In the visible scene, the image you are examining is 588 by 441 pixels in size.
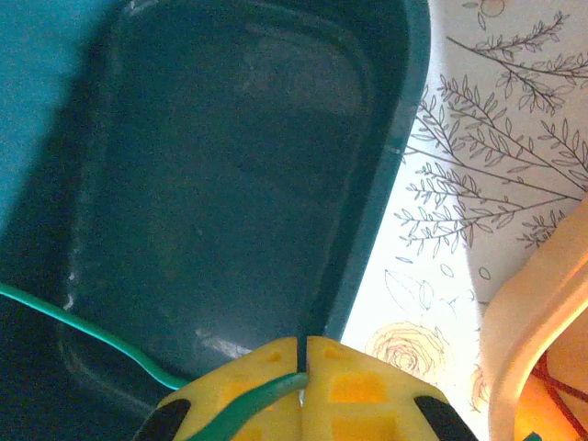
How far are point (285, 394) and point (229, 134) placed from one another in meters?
0.132

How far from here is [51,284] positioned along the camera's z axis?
193mm

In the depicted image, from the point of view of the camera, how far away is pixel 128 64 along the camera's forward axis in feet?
0.585

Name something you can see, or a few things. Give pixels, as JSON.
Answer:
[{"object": "green cable", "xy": [89, 333]}]

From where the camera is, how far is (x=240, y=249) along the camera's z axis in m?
0.176

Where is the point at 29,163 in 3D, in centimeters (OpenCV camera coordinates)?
(-12.2, -2.6, 16.2)

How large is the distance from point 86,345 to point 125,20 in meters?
0.175

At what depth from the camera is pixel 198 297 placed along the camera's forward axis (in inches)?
7.25

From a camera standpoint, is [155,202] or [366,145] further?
[155,202]

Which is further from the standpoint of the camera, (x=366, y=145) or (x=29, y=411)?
(x=29, y=411)

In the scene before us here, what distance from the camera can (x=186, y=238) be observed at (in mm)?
182

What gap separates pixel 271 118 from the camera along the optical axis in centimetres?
16.4

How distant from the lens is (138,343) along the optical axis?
0.196 m

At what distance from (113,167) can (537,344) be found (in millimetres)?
195

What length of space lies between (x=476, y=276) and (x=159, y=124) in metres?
0.166

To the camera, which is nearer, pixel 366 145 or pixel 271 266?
pixel 366 145

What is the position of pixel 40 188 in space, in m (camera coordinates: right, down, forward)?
(-0.124, -0.015, 0.171)

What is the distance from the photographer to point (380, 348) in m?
0.169
